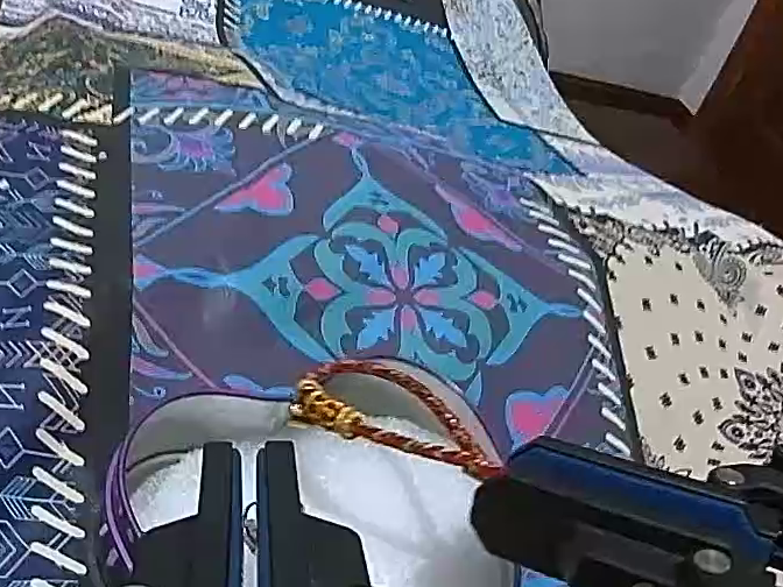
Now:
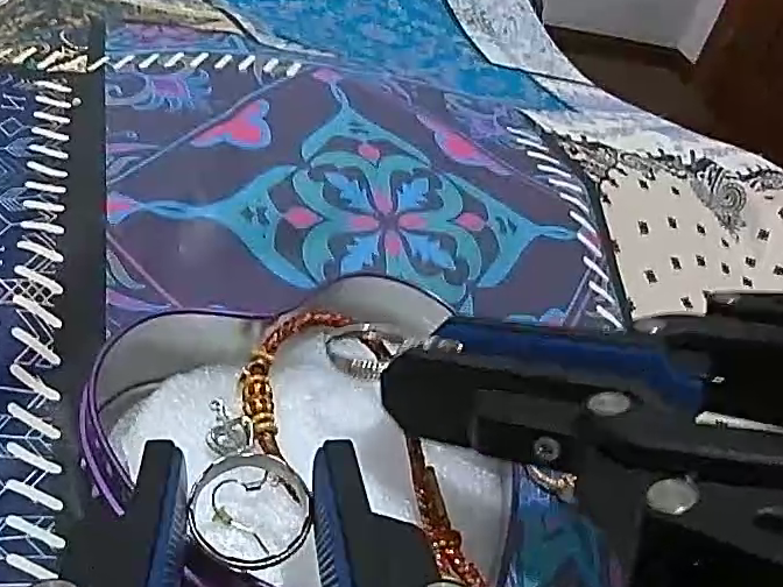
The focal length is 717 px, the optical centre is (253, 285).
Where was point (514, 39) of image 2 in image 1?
[523, 94]
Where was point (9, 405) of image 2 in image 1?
[35, 469]
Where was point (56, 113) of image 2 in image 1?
[81, 167]
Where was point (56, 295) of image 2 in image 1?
[82, 360]
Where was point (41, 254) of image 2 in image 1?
[67, 317]
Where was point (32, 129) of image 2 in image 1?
[57, 183]
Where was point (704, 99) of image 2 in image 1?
[704, 149]
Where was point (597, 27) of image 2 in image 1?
[601, 74]
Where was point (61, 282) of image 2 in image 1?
[87, 347]
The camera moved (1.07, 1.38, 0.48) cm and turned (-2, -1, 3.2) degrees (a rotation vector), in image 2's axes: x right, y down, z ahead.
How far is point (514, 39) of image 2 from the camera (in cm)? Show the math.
Match in image 1: (523, 94)
Lens distortion: too large to triangulate
Depth ~ 59.9 cm
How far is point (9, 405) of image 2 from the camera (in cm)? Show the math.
Match in image 1: (35, 469)
Lens distortion: too large to triangulate
Depth ~ 16.8 cm
